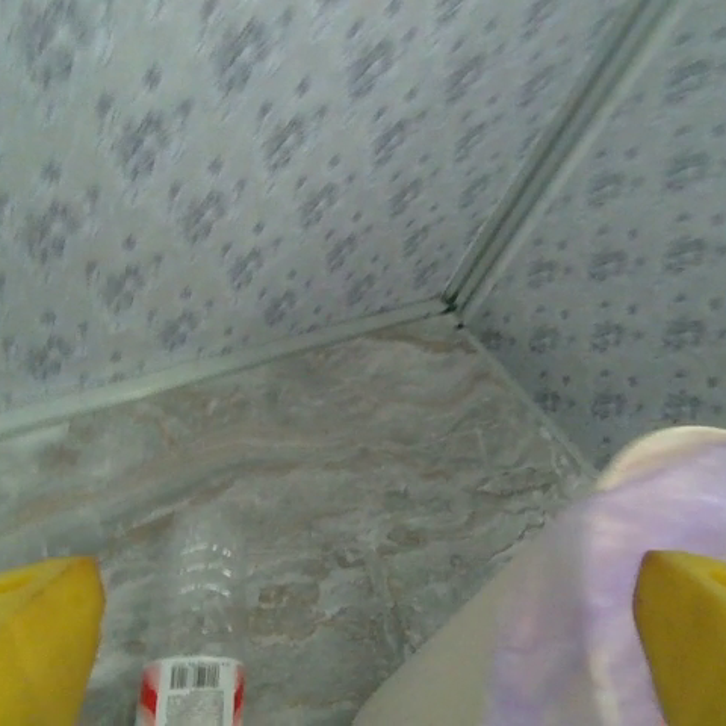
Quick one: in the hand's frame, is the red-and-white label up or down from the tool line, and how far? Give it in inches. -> down 9.7 inches
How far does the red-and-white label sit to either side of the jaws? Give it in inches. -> left 4.0 inches
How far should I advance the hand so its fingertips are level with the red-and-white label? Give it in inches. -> ~6.1 inches
